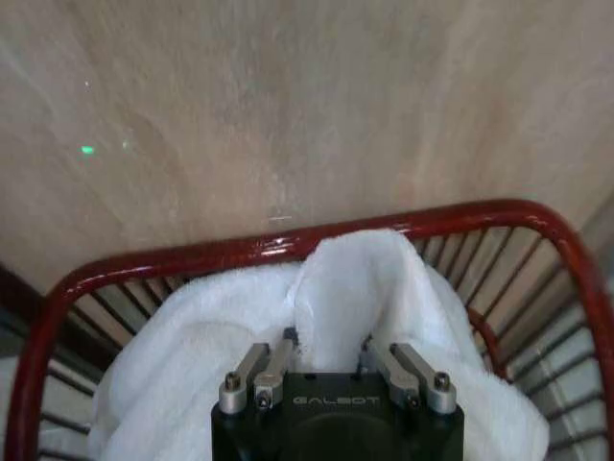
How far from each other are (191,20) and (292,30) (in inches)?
1.98

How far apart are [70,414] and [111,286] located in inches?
3.30

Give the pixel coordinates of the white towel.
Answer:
(364, 289)

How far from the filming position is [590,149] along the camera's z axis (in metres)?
0.24

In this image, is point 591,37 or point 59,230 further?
point 59,230

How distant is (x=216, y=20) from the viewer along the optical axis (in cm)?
15.6

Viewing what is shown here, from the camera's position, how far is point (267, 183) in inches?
9.04

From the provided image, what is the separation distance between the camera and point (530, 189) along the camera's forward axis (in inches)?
10.46

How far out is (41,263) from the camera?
10.06 inches

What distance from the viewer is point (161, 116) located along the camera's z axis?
0.611 ft

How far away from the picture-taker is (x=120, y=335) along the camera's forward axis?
0.33 m

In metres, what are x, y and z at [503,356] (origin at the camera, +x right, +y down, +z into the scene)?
(0.235, 0.111, 0.382)

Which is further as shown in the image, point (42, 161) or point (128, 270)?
point (128, 270)

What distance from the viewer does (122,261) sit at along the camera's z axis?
25.8cm

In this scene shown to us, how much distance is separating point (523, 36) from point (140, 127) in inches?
9.05

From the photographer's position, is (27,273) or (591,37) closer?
(591,37)

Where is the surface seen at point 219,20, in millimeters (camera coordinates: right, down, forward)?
(-46, -81, 156)

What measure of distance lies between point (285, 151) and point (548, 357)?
32.9cm
